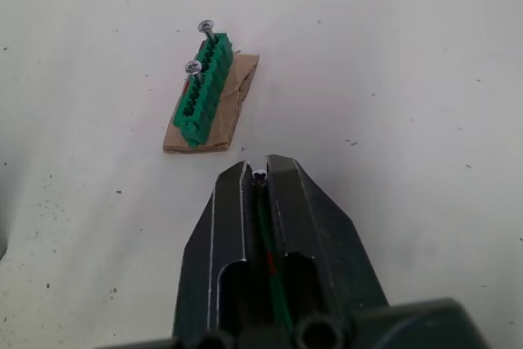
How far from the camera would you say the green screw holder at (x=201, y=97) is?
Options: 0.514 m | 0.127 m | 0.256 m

0.127 m

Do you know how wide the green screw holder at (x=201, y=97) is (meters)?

0.013 m

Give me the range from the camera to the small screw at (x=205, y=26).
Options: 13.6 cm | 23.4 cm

13.6 cm

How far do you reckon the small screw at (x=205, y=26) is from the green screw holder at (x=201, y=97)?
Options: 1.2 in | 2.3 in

1.2 in

